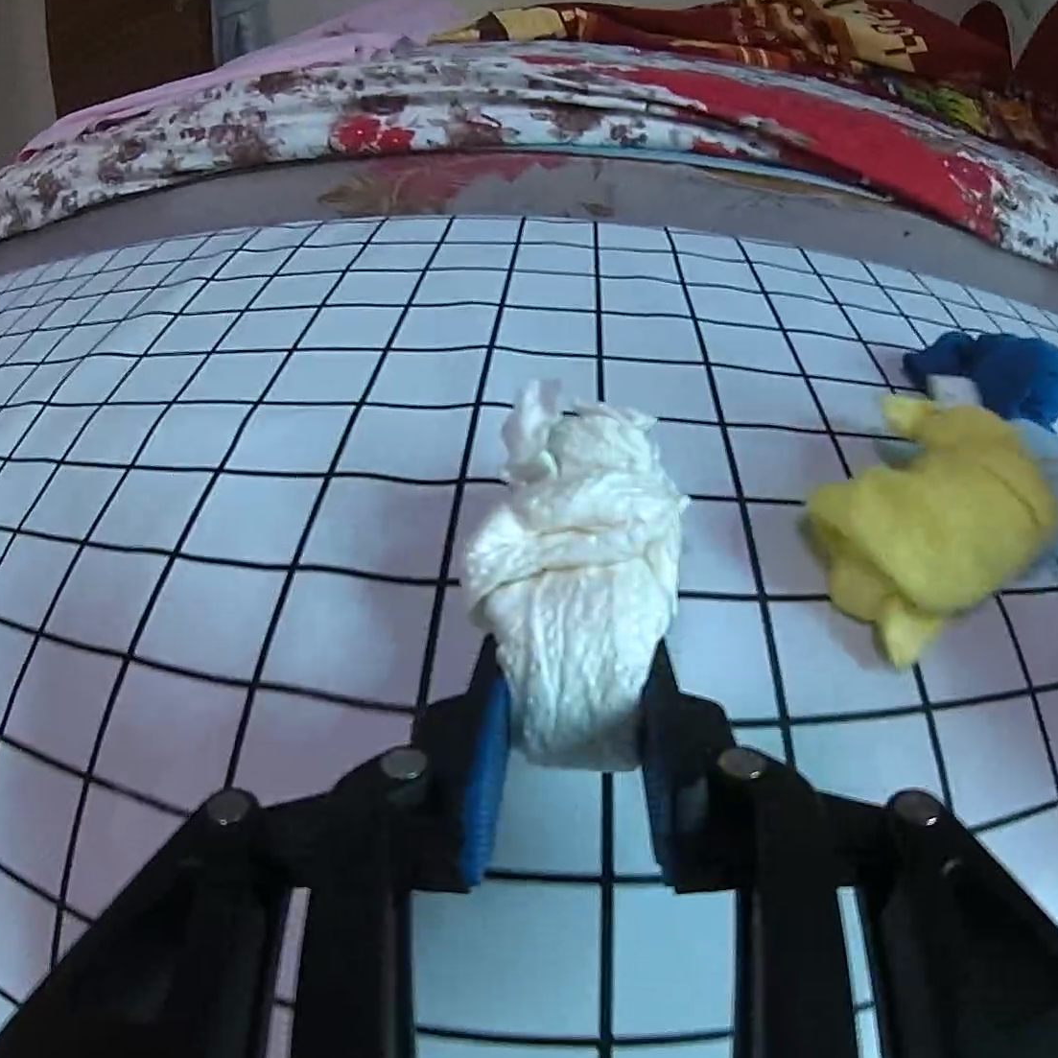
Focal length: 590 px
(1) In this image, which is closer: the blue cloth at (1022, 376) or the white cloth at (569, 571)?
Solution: The white cloth
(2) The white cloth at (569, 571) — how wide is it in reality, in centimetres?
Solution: 4.2 centimetres
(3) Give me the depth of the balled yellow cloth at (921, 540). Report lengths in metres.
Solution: 0.132 metres
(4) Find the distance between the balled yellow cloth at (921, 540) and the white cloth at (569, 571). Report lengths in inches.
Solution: 3.7 inches
